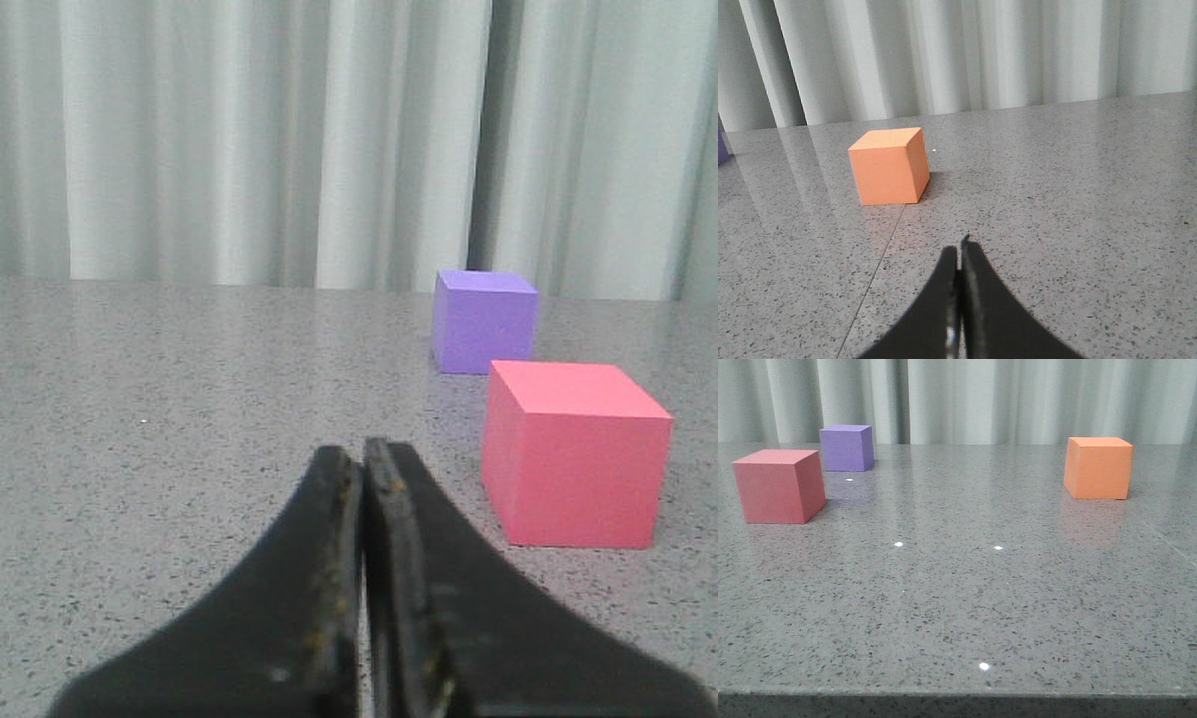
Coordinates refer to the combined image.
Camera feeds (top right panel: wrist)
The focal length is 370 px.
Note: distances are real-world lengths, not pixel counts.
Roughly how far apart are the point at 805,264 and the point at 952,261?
9.24 inches

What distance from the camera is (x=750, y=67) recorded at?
73.2 cm

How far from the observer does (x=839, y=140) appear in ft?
2.02

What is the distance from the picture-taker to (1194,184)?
34.4cm

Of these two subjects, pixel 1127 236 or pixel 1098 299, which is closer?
pixel 1098 299

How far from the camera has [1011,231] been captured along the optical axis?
304 mm

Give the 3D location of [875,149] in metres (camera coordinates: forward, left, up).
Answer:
(0.355, 0.077, 0.021)

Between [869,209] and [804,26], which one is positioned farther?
[804,26]

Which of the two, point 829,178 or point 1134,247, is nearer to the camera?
point 1134,247

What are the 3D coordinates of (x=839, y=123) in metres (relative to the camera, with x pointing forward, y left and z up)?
(0.718, 0.224, 0.091)

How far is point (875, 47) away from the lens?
65.4 centimetres

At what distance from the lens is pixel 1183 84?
658 millimetres

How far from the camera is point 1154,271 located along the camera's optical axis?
243mm

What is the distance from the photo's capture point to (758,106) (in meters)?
0.76

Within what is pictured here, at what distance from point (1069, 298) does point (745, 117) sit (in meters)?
0.75

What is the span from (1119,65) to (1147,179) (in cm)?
39.6

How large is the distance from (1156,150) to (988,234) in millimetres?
247
